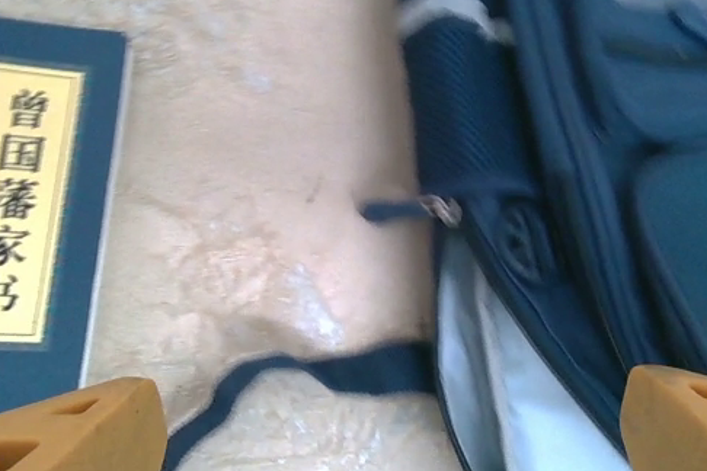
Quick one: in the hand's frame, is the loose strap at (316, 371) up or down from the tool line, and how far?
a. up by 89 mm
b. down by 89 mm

b

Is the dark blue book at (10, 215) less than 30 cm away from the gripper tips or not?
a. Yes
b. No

a

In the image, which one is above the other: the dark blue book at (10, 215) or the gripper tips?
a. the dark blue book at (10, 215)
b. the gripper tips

a

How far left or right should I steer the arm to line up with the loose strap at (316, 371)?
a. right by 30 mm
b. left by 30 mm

b

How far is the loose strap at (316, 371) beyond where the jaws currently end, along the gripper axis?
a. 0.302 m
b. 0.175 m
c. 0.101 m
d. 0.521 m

c

